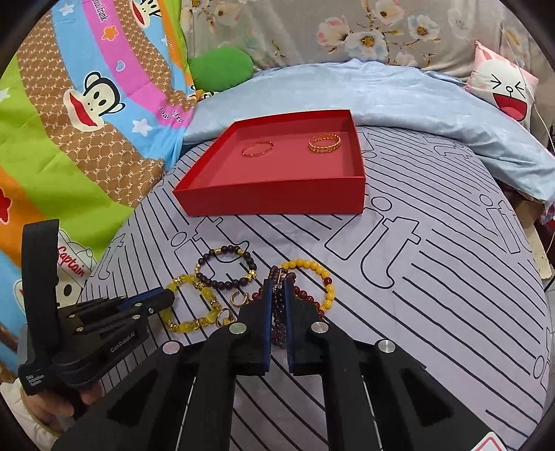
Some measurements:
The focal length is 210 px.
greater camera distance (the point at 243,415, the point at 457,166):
the point at 457,166
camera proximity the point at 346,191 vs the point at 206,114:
the point at 346,191
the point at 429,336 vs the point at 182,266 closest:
the point at 429,336
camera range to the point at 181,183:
27.7 cm
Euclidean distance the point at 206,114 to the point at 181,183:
40.3 cm
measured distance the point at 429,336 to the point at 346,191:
16.0 cm
